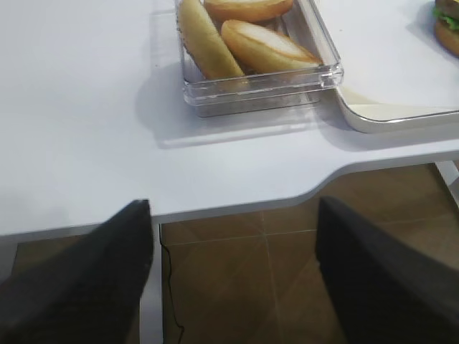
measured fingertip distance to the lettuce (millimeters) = 412
